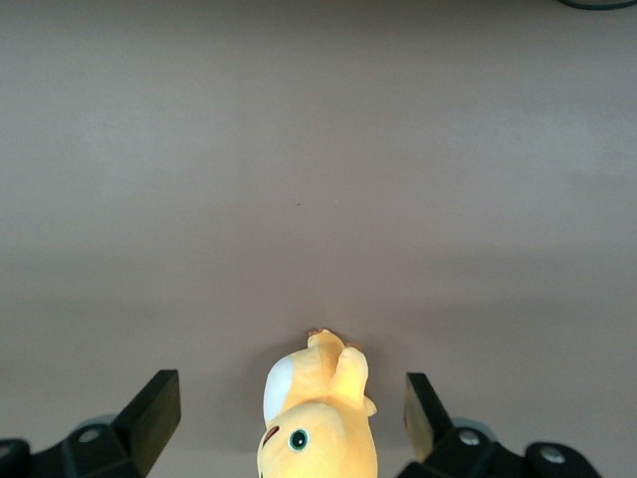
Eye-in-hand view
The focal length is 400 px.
the surface at x=174, y=390 observed depth ... 13.7 cm.
the surface at x=205, y=54 camera depth ... 50.6 cm.
the surface at x=171, y=309 distance from lens ... 54.9 cm.
the surface at x=115, y=241 distance to camera ... 54.1 cm.
range the surface at x=115, y=241 to the surface at x=174, y=390 ... 46.9 cm.
camera depth of the surface at x=347, y=322 ... 54.3 cm.
the surface at x=347, y=322 ↔ the surface at x=242, y=341 distance ... 14.9 cm.
Euclidean distance the surface at x=171, y=309 to the surface at x=247, y=359 ... 12.7 cm.
